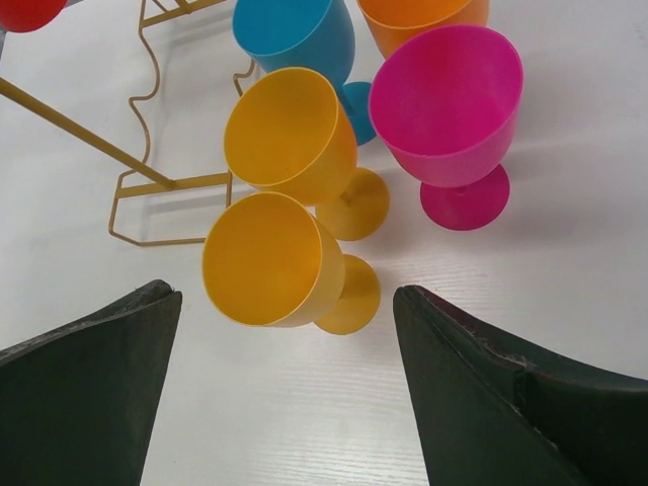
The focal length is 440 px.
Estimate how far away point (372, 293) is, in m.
0.40
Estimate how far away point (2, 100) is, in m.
0.73
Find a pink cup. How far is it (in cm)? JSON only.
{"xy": [446, 93], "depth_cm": 29.6}
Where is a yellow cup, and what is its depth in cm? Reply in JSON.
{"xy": [281, 278], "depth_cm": 33.4}
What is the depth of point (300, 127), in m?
0.33
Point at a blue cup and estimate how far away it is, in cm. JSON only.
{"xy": [281, 35], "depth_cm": 35.4}
